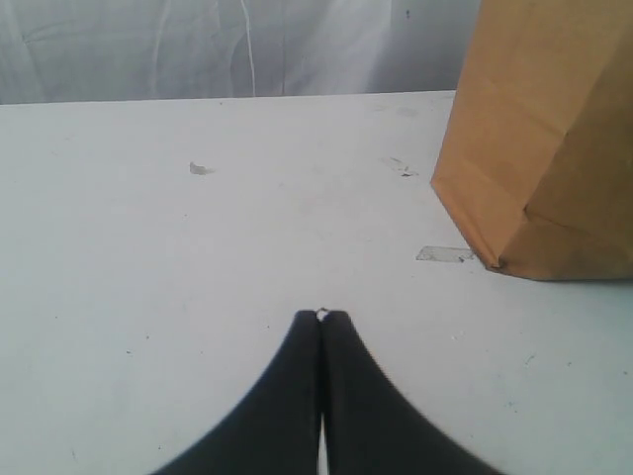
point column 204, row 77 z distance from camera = 0.746 m.
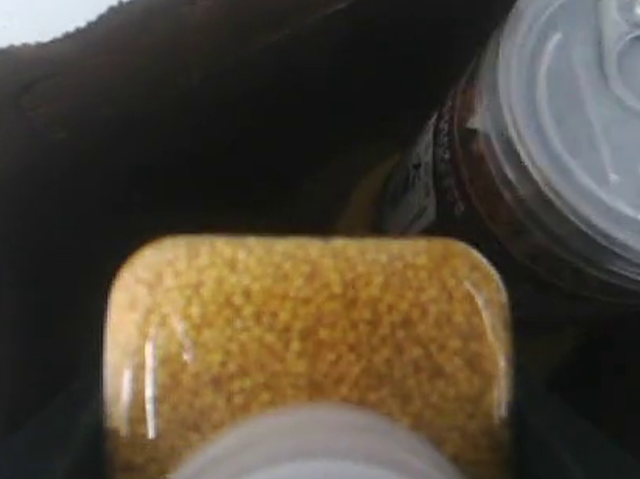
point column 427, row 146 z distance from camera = 0.194 m.
